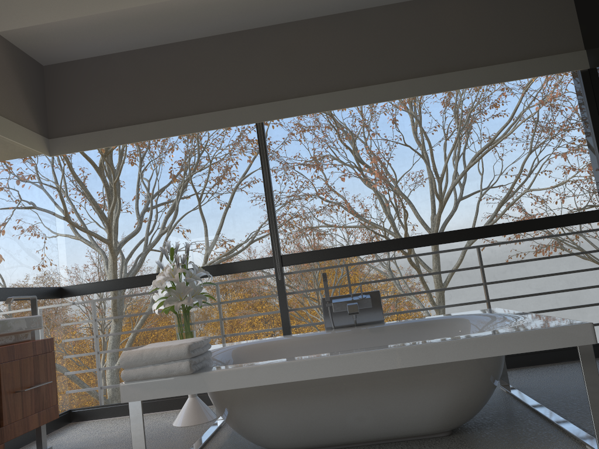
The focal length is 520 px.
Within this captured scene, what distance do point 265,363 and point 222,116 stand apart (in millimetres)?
2589

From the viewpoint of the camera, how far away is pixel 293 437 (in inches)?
96.2

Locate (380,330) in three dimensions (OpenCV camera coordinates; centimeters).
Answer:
(51, 70, 324)

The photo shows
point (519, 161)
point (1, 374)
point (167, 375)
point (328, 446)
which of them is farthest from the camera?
point (519, 161)

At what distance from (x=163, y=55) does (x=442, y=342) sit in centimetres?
345

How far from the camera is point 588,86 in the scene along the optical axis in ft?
13.3

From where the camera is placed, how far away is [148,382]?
2.19 meters

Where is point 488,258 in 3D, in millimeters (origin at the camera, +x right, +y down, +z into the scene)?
(2062, 423, 5652)

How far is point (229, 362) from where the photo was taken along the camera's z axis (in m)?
3.10

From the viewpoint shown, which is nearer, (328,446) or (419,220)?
(328,446)

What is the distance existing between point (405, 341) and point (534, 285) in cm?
309

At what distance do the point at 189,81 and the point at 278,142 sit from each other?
2.20 meters

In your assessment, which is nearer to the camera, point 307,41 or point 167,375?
point 167,375

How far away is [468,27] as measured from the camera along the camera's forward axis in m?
4.18

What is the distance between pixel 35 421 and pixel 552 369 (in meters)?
3.34

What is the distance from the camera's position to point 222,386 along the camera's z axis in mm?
2157

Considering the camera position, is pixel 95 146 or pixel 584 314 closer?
pixel 95 146

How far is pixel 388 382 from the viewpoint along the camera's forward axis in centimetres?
232

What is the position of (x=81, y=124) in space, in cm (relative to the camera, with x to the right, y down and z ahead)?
(-185, -80, 439)

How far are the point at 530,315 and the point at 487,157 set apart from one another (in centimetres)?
369

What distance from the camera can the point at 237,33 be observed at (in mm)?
4365

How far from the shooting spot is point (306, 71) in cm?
427

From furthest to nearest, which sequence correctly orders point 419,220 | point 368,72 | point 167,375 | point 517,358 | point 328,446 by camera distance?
point 419,220
point 368,72
point 517,358
point 328,446
point 167,375
